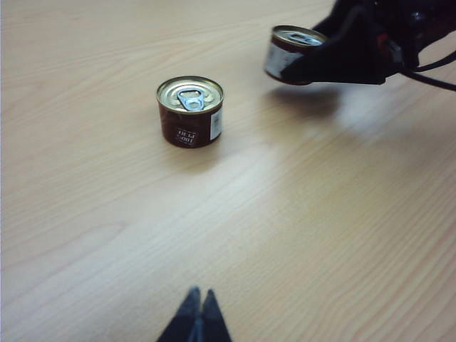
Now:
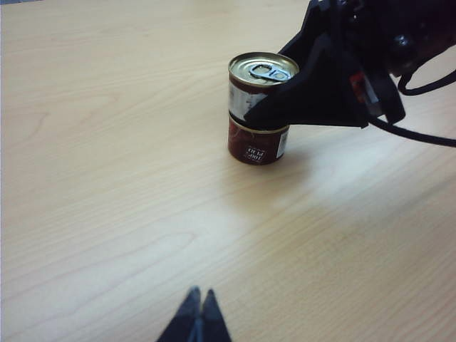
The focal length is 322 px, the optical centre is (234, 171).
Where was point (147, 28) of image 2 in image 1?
[76, 12]
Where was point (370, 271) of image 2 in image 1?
[303, 241]
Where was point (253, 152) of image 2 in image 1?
[184, 134]
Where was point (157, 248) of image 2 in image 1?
[82, 242]
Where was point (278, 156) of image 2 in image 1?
[212, 138]
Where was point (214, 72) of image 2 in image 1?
[148, 54]
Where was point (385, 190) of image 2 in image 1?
[319, 162]
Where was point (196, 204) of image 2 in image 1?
[126, 192]
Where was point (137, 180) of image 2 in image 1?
[61, 173]
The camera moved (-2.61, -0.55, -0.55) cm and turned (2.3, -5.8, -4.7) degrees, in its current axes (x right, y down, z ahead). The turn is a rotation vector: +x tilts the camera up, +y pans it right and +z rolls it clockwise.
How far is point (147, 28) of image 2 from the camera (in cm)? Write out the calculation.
In image 1: (76, 12)
Lens distortion: small
With the camera's turn undone = (76, 12) rotated by (-2.3, 5.8, 4.7) degrees = (129, 23)
Shift in x = 129 − 147 = -18 px
Pixels from centre = 129 − 234 = -105 px
Depth = (focal length × move right − pixels from centre × move ahead) ÷ shift = (322 × (-2.61) − (-105) × (-0.55)) ÷ (-18) = (-840.42 − 57.75) ÷ (-18) = -898.17 ÷ (-18) = 49.9 cm
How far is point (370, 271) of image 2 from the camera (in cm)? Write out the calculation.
In image 1: (303, 241)
Lens distortion: small
With the camera's turn undone = (303, 241) rotated by (-2.3, 5.8, 4.7) degrees = (332, 264)
Shift in x = 332 − 370 = -38 px
Pixels from centre = 332 − 234 = 98 px
Depth = (focal length × move right − pixels from centre × move ahead) ÷ shift = (322 × (-2.61) − 98 × (-0.55)) ÷ (-38) = (-840.42 − (-53.9)) ÷ (-38) = -786.52 ÷ (-38) = 20.7 cm
